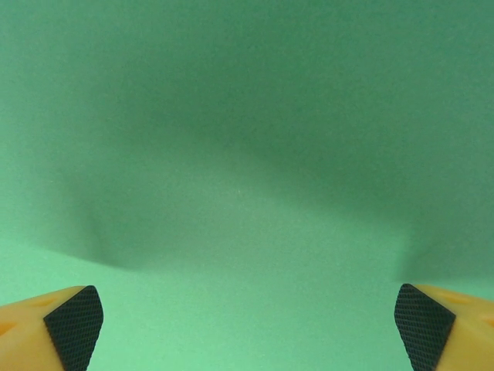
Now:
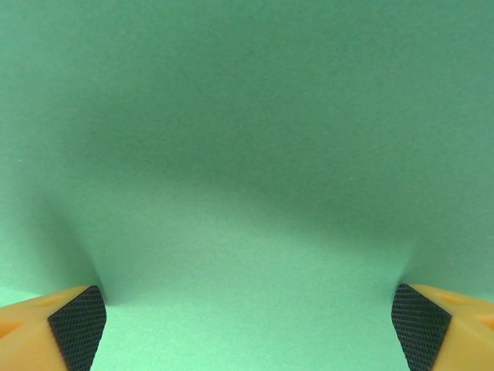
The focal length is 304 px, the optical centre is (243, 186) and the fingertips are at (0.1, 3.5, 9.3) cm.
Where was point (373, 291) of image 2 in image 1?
[371, 280]
